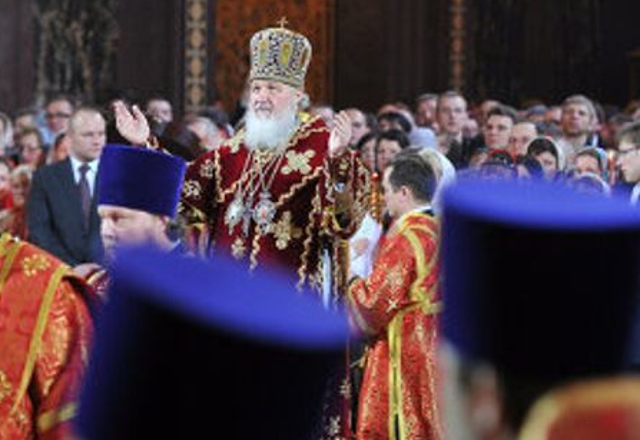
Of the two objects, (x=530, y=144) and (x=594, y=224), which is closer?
(x=594, y=224)

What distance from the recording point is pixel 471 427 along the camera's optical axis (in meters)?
2.66

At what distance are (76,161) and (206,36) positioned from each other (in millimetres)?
9916

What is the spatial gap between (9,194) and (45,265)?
7060 mm

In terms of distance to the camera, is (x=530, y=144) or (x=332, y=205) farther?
(x=530, y=144)

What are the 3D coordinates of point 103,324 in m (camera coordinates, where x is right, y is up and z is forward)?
(-0.25, -0.12, 2.58)

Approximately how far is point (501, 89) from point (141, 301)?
76.4 ft

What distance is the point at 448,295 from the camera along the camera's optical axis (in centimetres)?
283

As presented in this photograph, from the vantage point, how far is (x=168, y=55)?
21.7m

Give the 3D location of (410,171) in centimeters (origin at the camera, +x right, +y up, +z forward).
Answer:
(39, 21, 991)

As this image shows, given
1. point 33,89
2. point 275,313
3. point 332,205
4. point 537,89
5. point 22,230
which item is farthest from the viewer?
point 537,89

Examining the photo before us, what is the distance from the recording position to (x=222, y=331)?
243 cm

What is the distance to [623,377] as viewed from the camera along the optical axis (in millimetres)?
2662

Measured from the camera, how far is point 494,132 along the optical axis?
15189mm

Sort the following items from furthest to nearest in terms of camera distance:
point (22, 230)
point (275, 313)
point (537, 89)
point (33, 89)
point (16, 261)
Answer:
point (537, 89) > point (33, 89) > point (22, 230) > point (16, 261) > point (275, 313)

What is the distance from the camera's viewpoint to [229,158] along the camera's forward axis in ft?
29.7

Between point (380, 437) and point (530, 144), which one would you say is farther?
point (530, 144)

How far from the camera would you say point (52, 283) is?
20.5 ft

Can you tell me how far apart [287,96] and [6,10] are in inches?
478

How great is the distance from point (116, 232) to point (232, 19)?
16833mm

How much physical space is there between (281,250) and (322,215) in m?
0.21

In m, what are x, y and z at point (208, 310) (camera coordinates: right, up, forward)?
(-0.12, -0.10, 2.46)

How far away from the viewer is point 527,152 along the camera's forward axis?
13.1 m
